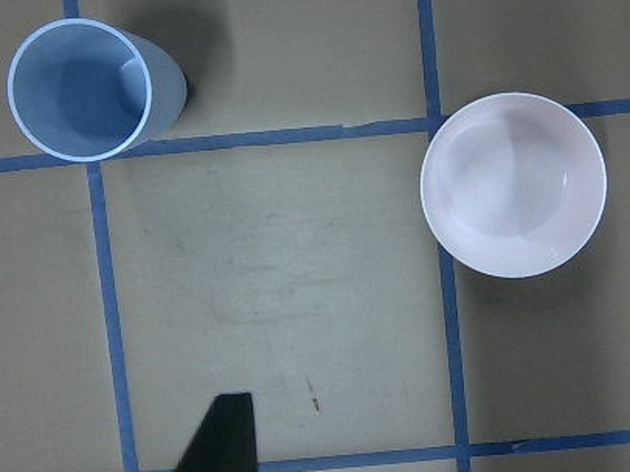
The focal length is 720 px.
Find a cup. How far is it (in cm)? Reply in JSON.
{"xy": [93, 90], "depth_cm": 47.8}
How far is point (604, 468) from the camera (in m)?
0.526
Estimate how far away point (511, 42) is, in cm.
49.8
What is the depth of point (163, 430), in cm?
52.1
